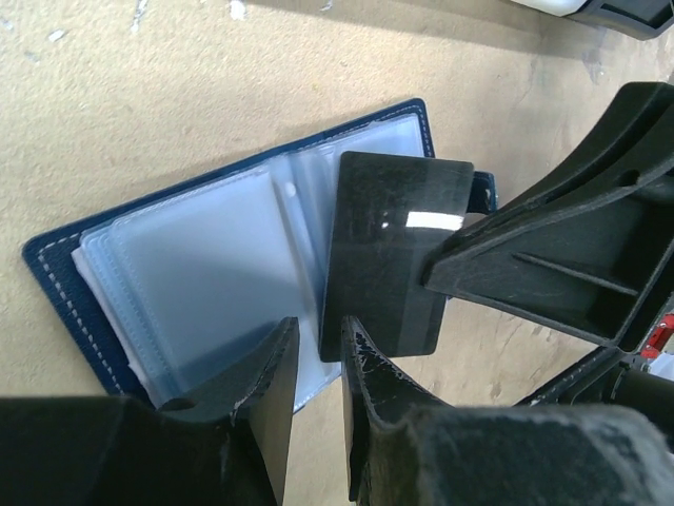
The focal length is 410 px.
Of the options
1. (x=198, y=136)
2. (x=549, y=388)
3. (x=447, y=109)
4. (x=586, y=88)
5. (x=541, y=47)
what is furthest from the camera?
(x=549, y=388)

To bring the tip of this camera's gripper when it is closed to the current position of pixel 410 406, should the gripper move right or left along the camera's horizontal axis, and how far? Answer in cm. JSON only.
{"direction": "right", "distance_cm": 2.0}

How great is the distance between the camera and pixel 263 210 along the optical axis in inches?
5.48

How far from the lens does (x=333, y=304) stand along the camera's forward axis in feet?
0.528

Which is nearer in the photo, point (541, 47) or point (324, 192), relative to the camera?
point (324, 192)

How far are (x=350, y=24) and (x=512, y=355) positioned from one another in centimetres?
23.9

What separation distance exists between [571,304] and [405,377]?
11.6 centimetres

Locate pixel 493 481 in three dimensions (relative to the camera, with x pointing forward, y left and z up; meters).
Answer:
(0.029, -0.011, -0.016)

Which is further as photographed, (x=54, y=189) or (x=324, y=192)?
(x=324, y=192)

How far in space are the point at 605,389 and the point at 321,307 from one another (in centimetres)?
35.7

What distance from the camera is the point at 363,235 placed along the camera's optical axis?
0.155 m

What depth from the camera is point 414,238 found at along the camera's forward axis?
16.0 centimetres

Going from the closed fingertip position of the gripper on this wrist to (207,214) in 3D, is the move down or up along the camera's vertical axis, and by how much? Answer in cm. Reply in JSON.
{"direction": "up", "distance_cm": 3.8}

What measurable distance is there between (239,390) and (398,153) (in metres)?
0.124

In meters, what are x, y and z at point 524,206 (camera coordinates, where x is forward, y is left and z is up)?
(0.165, -0.074, 0.020)

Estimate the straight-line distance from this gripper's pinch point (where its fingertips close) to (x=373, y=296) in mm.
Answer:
28

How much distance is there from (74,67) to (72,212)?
3.9 cm

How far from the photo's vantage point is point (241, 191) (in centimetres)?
13.3

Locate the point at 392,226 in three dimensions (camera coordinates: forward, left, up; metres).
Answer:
(0.156, -0.019, 0.012)

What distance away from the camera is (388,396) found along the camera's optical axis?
0.077 meters

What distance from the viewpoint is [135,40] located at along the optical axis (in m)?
0.116

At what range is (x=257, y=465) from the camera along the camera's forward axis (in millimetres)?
70

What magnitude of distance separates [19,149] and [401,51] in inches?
5.72

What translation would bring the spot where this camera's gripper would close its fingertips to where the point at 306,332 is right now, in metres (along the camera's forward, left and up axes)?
(0.012, 0.006, -0.005)

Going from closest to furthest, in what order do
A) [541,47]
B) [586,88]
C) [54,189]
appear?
[54,189] → [541,47] → [586,88]

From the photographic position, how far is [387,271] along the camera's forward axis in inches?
6.39

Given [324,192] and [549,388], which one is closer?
[324,192]
